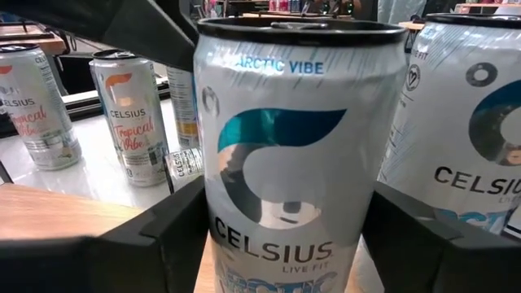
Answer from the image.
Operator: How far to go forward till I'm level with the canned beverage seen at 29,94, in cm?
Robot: 20.9 cm
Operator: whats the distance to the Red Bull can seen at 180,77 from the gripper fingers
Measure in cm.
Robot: 27.8 cm
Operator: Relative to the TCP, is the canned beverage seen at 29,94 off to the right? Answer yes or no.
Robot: No
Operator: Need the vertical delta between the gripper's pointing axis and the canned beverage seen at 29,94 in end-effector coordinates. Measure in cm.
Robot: 0.4 cm up
